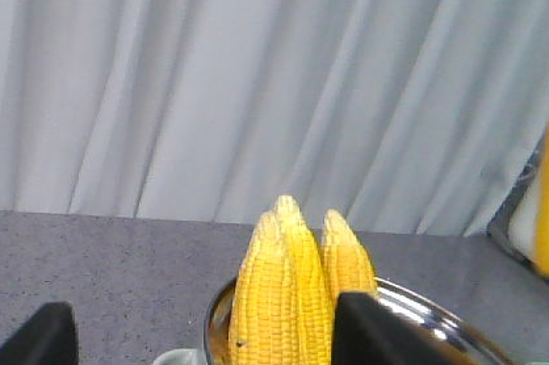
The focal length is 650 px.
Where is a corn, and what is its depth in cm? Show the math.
Location: (263, 319)
Edges: (229, 336), (297, 335)
Span in the image = √((297 − 229)² + (336 − 335)²) = 68 px
Actual span ≈ 4.4 cm
Depth = focal length × actual span ÷ span in the image = 650 × 4.4 ÷ 68 = 42.1 cm
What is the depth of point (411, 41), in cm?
83.1
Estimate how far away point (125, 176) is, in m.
0.791
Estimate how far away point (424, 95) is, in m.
0.874
